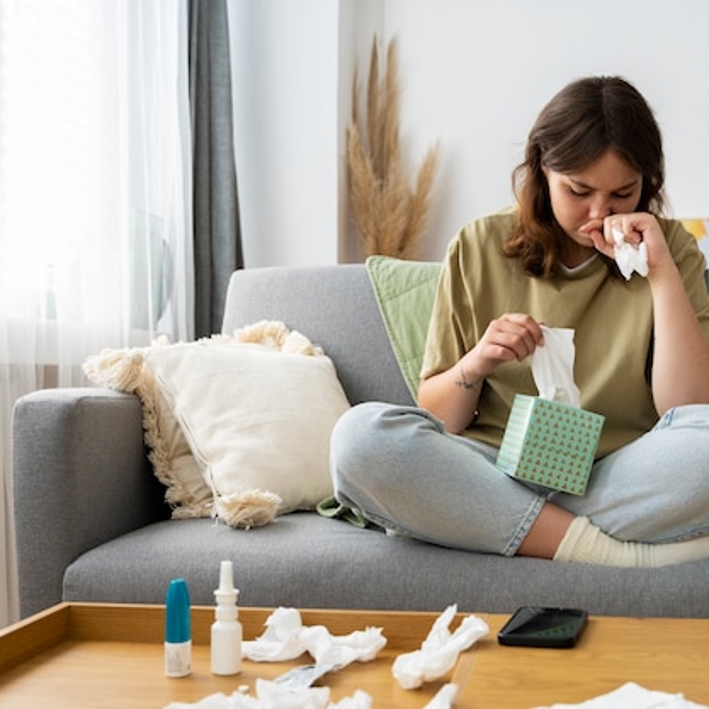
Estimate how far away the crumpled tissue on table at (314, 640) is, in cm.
107.9
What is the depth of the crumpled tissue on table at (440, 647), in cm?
99.9
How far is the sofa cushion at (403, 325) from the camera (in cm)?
221.1
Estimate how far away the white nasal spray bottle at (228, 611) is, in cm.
104.3
